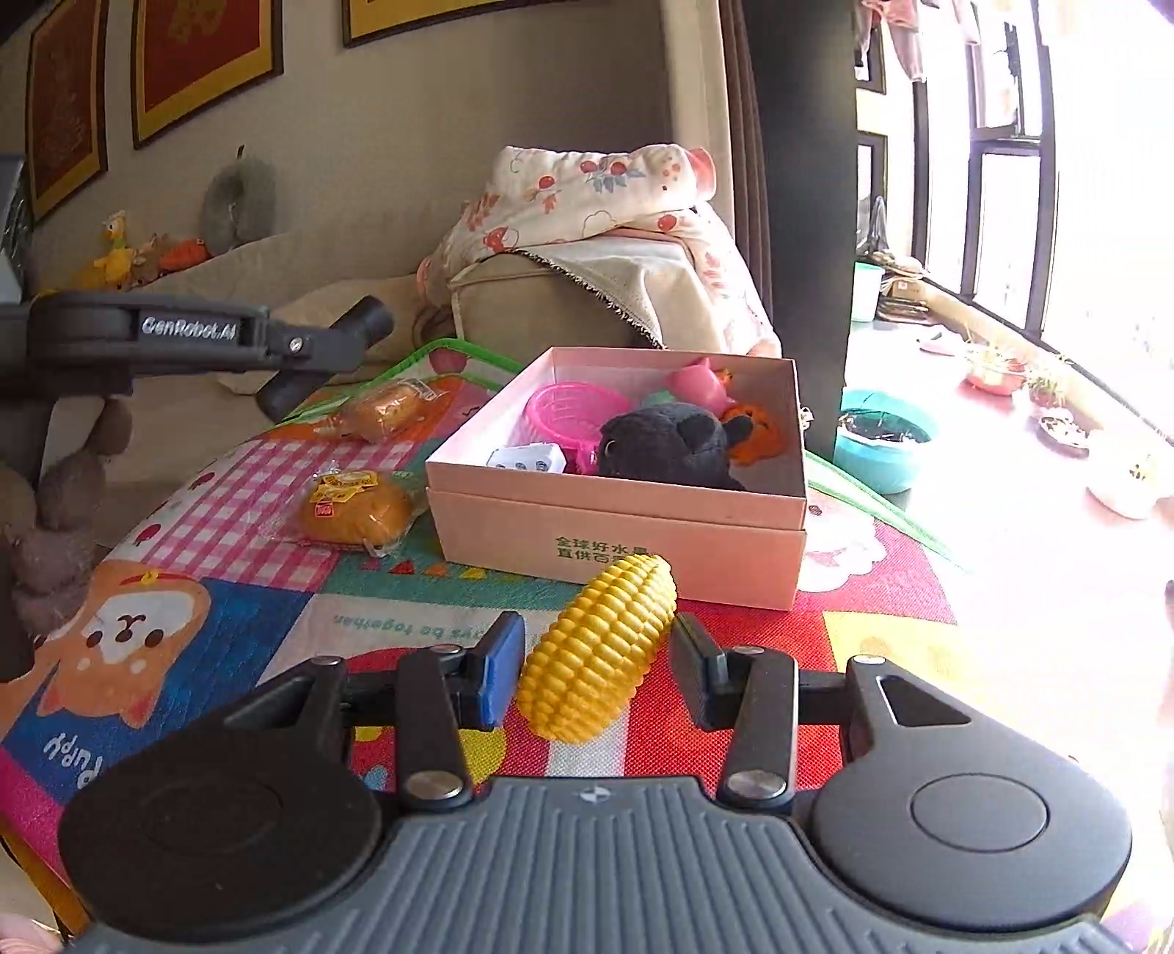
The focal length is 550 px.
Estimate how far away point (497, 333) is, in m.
0.542
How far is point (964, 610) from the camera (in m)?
0.272
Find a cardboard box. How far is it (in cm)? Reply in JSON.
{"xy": [731, 548], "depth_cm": 25.4}
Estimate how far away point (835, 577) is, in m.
0.286
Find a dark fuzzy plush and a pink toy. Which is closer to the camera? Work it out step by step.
Dark fuzzy plush: pixel (662, 442), depth ≈ 29.4 cm
Pink toy: pixel (698, 385), depth ≈ 38.9 cm
Comparison: 29.4 < 38.9
Closer to the camera: dark fuzzy plush
